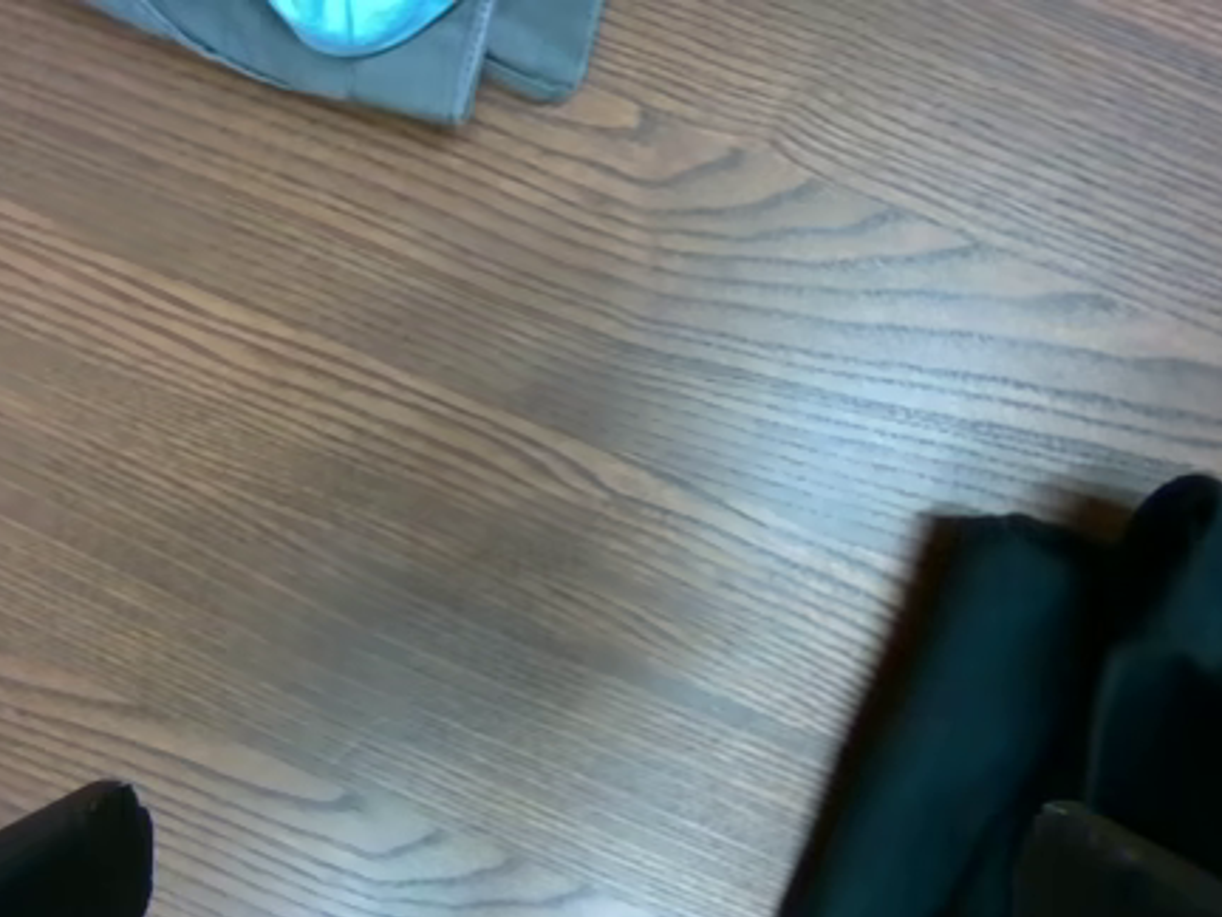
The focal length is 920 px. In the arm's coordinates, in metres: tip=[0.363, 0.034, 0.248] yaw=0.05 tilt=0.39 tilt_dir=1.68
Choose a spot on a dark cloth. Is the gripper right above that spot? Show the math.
Dark cloth: at (1132, 675)
Going straight down, the gripper lands at: (606, 555)
Offset right in the picture ≈ 0.173 m
Offset up in the picture ≈ -0.032 m
Picture right, in the arm's axes = (cos(yaw), sin(yaw)) = (cos(0.05), sin(0.05)) = (0.999, 0.050)
Picture up, in the arm's axes = (-sin(yaw), cos(yaw)) = (-0.050, 0.999)
Move = offset right × picture right + offset up × picture up = 0.173 × (0.999, 0.050) + (-0.032) × (-0.050, 0.999) = (0.174, -0.023) m
New position = tip + move = (0.363, 0.034) + (0.174, -0.023) = (0.537, 0.011) m
Distance to move = √(0.174² + (-0.023)²) = 0.176 m
Lined up (within 0.02 m)? 0.176 ≥ 0.02, so no
